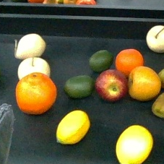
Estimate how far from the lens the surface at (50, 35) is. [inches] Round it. I'd estimate 40 in.
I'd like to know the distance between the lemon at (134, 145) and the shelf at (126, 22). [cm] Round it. That's roughly 51 cm.
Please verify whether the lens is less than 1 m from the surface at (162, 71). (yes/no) yes
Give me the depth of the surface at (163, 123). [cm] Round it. 65 cm from the camera.
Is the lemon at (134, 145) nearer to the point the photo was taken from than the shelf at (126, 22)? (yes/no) yes
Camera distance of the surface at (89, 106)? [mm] That's 712 mm.
